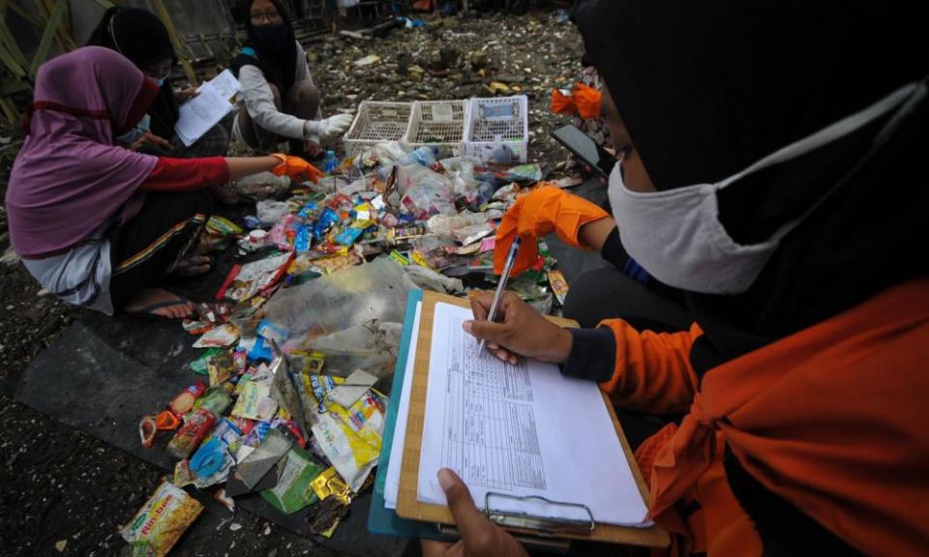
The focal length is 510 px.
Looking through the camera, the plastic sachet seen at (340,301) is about 0.805 meters away.
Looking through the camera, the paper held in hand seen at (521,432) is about 0.435 meters away.
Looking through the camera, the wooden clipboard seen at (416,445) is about 0.410 meters away.
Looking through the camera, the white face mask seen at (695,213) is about 0.335 meters away.
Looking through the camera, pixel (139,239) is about 0.881 meters away.
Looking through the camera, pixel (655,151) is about 0.346 meters away.
